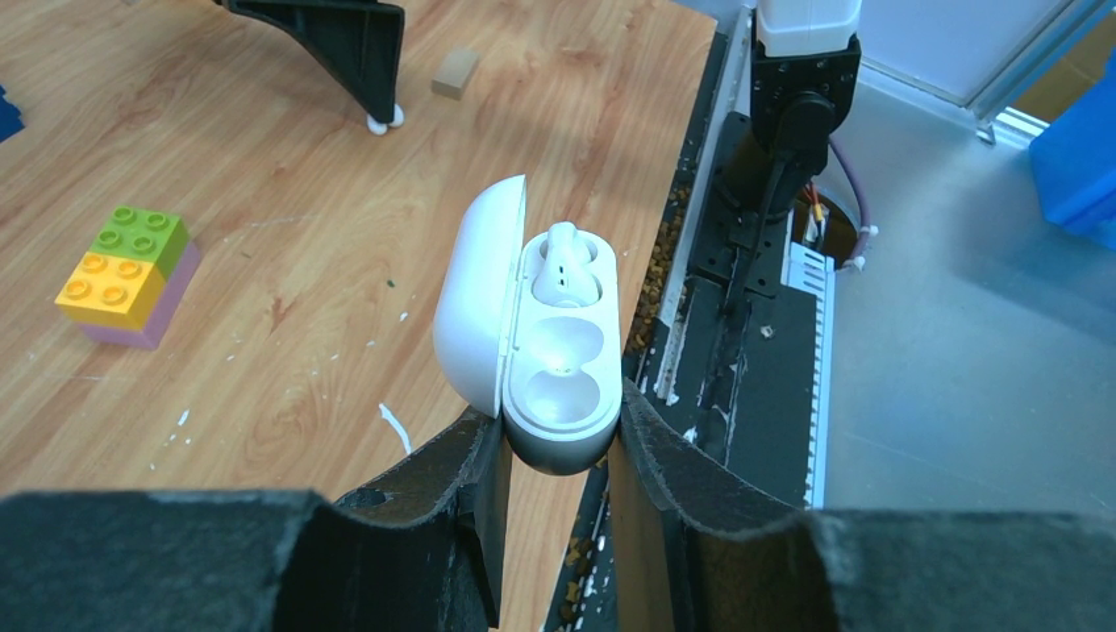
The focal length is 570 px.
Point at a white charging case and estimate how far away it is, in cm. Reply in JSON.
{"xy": [559, 435], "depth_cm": 10.7}
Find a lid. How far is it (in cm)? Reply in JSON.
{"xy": [471, 290], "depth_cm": 10.6}
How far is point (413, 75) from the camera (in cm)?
46.1
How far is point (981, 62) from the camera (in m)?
0.611
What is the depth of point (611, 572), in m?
0.303
